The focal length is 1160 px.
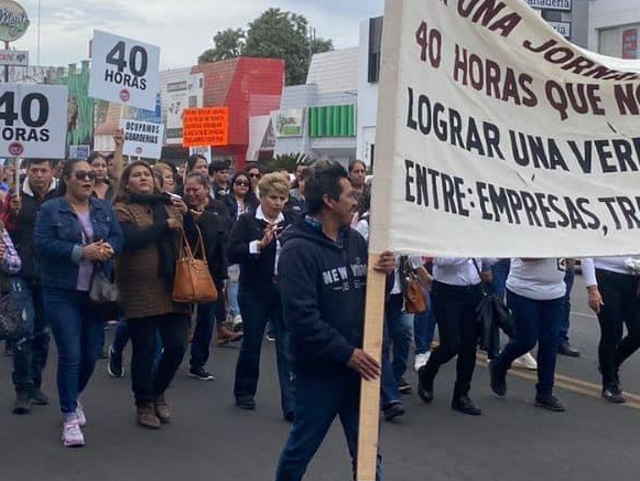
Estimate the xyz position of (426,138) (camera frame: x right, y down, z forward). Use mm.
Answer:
(457, -438, 5019)

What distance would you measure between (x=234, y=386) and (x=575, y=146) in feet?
15.5

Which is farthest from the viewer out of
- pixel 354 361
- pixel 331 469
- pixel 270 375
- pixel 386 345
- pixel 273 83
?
pixel 273 83

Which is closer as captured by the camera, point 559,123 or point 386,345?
point 559,123

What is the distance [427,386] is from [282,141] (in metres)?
37.8

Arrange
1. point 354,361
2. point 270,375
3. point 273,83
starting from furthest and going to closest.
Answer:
point 273,83 → point 270,375 → point 354,361

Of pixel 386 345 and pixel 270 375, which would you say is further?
pixel 270 375

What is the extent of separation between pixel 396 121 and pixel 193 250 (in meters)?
3.59

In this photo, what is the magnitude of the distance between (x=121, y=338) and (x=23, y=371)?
5.25 feet

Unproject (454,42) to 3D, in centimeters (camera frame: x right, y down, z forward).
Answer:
(59, -87, 515)

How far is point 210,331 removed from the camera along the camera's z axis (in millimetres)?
10331

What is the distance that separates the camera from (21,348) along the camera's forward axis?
27.4 feet

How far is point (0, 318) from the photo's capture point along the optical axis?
7286 millimetres

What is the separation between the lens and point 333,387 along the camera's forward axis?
5448mm

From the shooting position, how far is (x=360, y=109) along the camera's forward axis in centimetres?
4185

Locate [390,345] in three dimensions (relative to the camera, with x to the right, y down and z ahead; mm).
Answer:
(552, 829, 9165)

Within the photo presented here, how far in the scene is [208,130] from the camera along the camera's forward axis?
21538 mm

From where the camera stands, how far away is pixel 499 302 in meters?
8.80

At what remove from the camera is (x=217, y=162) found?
15180mm

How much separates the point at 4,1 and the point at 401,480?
81.6 ft

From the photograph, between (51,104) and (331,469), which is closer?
(331,469)

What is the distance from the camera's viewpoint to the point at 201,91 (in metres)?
51.8

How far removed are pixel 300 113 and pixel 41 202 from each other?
1407 inches
